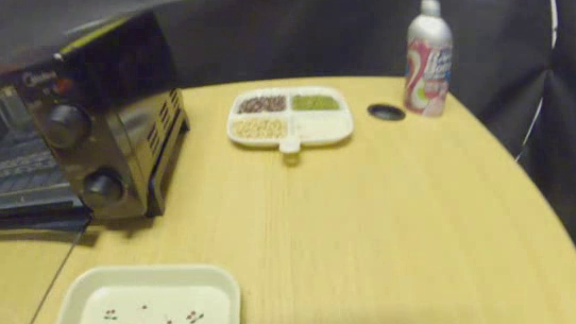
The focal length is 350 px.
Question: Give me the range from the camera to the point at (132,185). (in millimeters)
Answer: 267 millimeters

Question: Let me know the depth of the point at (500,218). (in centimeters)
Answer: 29.3 centimeters

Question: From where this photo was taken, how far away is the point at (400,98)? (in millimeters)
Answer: 516 millimeters

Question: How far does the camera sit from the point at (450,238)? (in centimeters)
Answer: 27.4 centimeters

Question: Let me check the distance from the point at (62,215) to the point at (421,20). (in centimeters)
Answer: 50.3 centimeters

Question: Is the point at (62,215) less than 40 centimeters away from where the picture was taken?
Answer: yes

